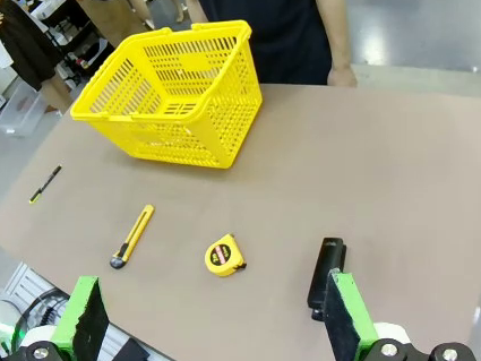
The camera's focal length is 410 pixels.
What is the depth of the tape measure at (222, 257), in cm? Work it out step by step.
Real size ≈ 6.3 cm
Opposite edges: (206, 267), (239, 248)
Size in pixels = √((239 - 206)² + (267 - 248)²) = 38 px
Distance = focal length × real size / size in pixels = 410 × 6.3 / 38 = 68.0 cm
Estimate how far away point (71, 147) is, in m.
1.119
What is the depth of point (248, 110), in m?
0.800
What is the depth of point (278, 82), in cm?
105.7
